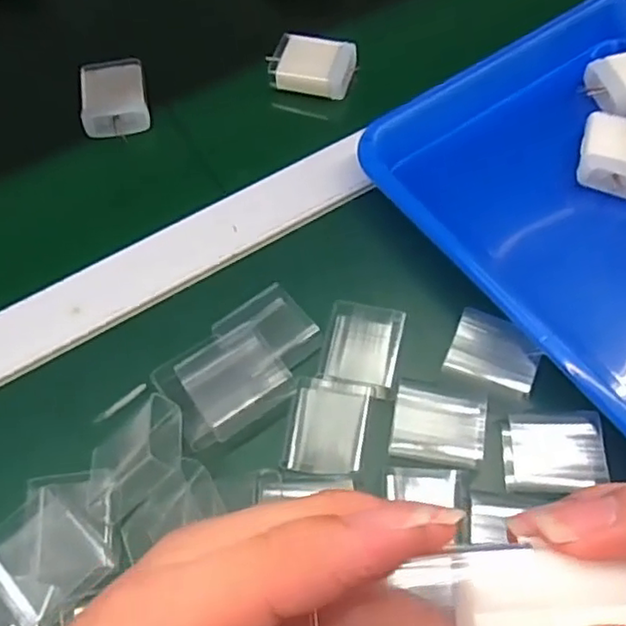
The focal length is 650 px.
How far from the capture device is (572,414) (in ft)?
1.039

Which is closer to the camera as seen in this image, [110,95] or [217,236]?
[217,236]

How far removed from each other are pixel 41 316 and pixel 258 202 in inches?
5.53

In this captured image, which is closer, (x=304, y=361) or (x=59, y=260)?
(x=304, y=361)

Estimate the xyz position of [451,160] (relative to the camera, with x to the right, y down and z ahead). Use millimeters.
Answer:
(89, -98, 417)

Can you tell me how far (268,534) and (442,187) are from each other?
1.109 feet

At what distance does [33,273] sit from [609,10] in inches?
17.05

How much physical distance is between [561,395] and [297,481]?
0.137 m

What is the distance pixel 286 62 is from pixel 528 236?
0.196m

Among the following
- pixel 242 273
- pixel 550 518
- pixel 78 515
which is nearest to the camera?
pixel 550 518

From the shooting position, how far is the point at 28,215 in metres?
0.449

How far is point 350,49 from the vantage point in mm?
440

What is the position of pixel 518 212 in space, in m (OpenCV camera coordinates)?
(0.128, -0.062, 0.402)

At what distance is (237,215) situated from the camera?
391mm

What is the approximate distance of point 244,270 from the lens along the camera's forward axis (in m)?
0.383

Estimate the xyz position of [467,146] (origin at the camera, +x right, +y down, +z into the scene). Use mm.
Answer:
(100, -108, 419)

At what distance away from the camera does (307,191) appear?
399 mm

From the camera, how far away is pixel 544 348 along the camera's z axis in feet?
1.065

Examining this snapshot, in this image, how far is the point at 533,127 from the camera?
0.420 m

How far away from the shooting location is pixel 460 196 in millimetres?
407

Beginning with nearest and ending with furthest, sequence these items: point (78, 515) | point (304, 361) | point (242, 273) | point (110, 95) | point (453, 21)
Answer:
1. point (78, 515)
2. point (304, 361)
3. point (242, 273)
4. point (110, 95)
5. point (453, 21)

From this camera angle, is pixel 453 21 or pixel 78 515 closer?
pixel 78 515

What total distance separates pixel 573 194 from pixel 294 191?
0.173 m
